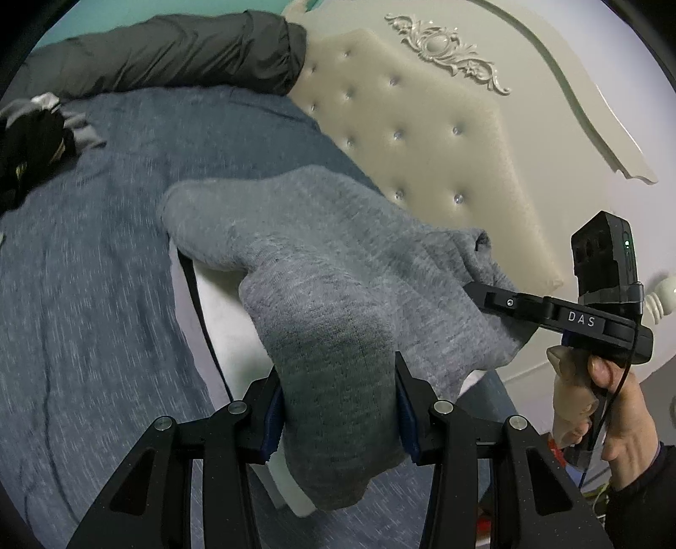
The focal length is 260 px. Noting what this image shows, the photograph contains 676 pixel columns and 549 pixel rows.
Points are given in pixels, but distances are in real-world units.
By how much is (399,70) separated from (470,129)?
0.186 m

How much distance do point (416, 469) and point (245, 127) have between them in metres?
0.674

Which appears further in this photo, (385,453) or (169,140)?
(169,140)

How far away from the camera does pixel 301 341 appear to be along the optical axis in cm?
8.8

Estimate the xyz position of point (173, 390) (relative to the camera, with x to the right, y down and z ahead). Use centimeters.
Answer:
(-15.8, 9.1, 20.8)

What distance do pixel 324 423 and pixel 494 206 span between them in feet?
1.430

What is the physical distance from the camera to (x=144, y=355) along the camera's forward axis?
0.682 ft

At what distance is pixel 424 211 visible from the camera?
18.06 inches

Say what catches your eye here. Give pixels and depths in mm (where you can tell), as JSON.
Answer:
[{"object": "blue-grey bedspread", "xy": [105, 253]}, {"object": "padded headboard", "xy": [422, 139], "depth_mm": 406}]

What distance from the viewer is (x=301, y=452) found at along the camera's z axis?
84mm

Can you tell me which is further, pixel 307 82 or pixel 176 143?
pixel 307 82

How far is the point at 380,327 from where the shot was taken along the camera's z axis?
0.296 ft

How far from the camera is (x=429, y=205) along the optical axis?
1.467ft

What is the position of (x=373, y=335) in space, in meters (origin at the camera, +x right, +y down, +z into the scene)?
(0.012, 0.014, 0.089)

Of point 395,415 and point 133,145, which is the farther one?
point 133,145

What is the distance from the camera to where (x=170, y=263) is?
0.270 m

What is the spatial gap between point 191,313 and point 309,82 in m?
0.602

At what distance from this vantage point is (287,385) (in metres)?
0.087
